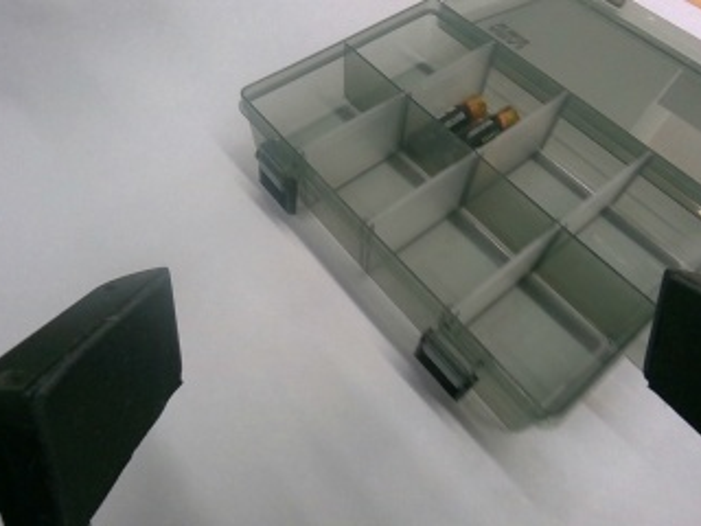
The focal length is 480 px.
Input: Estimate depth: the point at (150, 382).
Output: 8.1 cm
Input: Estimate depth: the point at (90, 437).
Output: 6.5 cm
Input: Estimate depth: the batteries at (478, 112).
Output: 26.3 cm
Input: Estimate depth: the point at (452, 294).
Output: 22.1 cm
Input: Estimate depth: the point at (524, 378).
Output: 20.2 cm
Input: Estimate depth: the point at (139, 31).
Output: 31.3 cm
